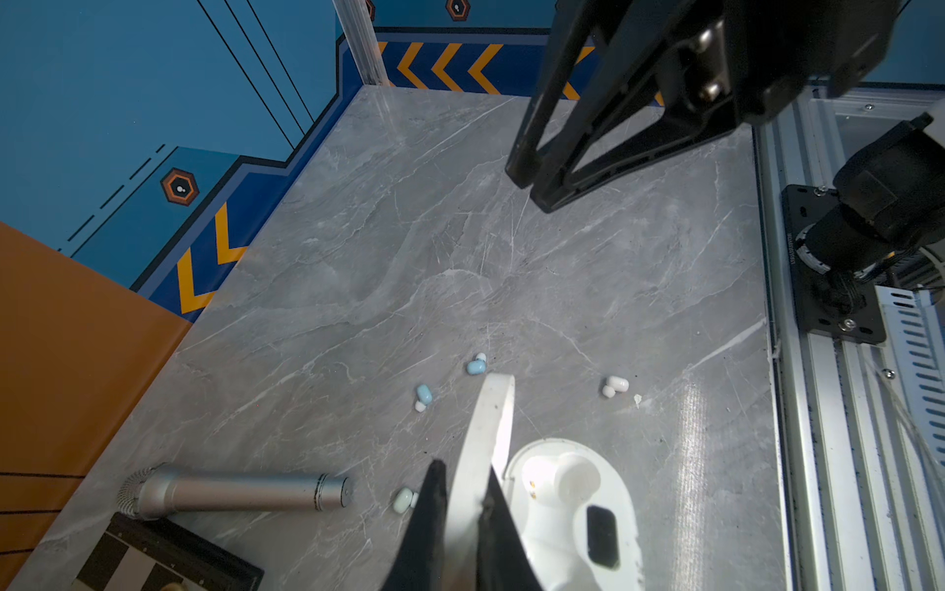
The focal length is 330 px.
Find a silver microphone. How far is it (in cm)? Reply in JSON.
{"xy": [165, 489], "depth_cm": 33.2}
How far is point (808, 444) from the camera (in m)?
0.311
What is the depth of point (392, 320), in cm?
43.3
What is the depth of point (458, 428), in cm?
35.9
